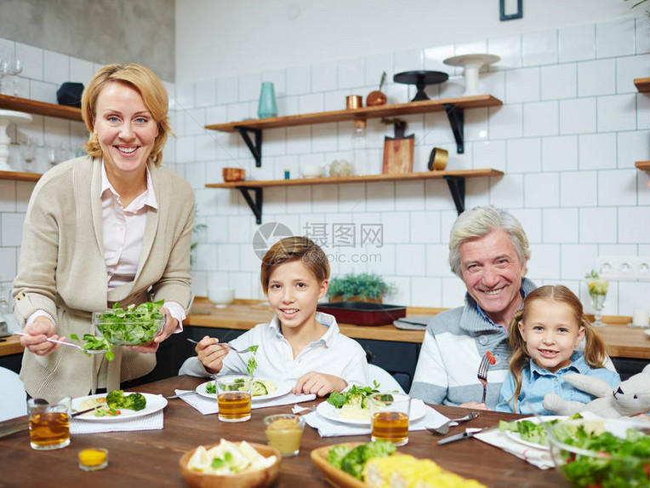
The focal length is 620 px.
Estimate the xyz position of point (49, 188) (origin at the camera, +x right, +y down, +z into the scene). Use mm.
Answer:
(-799, -161, 1782)

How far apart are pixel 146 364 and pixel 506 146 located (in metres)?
2.04

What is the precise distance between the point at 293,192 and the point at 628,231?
1.82 m

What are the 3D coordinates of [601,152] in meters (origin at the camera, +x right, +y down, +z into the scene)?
(1.30, -0.43, 2.91)

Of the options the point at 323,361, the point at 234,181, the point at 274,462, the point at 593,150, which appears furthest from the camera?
the point at 234,181

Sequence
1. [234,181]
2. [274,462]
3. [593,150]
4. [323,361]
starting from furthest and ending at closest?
[234,181], [593,150], [323,361], [274,462]

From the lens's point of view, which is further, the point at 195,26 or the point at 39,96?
the point at 195,26

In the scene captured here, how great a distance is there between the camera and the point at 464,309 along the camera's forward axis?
77.7 inches

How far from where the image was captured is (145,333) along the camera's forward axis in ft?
4.83

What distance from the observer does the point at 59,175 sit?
1.82 meters

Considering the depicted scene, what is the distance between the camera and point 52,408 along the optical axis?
3.86 ft

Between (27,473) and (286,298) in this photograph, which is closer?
(27,473)

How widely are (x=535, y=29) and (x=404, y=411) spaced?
8.02 feet

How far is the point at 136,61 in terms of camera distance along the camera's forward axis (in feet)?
12.5

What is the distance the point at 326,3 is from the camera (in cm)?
356

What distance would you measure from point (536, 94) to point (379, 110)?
77 cm

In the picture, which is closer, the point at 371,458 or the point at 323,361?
the point at 371,458

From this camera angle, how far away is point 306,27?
3636 millimetres

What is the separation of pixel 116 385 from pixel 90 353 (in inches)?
20.3

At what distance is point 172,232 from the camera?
201cm

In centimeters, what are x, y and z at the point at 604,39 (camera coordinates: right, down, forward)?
(130, -95, 289)

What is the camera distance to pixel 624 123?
113 inches

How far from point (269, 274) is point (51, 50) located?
86.3 inches
